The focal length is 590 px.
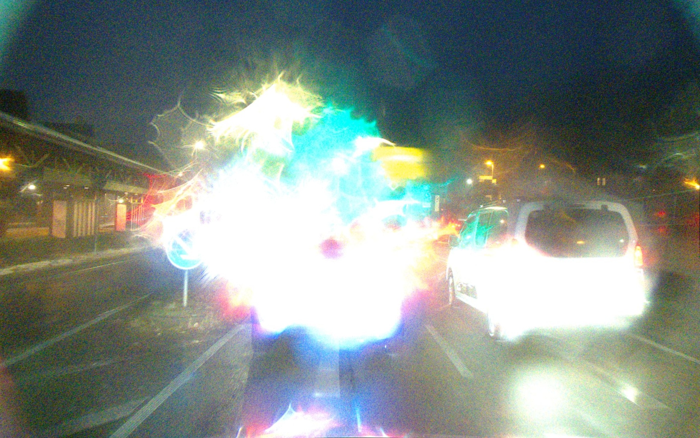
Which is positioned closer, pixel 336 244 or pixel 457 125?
pixel 336 244

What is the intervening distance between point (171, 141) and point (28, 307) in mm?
3996

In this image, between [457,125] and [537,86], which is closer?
[537,86]

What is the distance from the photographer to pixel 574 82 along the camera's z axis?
22.5 ft

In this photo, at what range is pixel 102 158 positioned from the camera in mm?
31092

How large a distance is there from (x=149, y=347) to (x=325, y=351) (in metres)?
3.65

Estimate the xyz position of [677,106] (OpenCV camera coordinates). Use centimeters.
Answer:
(372, -120, 681)

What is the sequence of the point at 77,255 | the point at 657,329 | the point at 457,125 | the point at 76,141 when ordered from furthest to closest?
the point at 457,125 → the point at 76,141 → the point at 77,255 → the point at 657,329

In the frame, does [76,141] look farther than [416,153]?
No

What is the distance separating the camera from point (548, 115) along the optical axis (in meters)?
6.77

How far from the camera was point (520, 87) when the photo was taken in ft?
22.6

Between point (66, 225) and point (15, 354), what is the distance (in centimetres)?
1972

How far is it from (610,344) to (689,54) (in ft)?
10.7

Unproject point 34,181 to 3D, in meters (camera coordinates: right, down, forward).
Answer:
(-10.75, -1.10, 19.72)

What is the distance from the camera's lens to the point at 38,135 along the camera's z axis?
22225 millimetres

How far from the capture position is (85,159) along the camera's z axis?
29.8 m

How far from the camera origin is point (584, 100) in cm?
662

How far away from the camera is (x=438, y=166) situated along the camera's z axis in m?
43.3

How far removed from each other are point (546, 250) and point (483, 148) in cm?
3640

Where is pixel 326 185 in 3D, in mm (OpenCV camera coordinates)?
(-300, -295, 6107)

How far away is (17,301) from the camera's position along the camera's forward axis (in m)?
10.8

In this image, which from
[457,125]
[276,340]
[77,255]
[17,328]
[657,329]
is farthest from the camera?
[457,125]

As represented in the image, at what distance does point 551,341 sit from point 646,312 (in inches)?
46.5
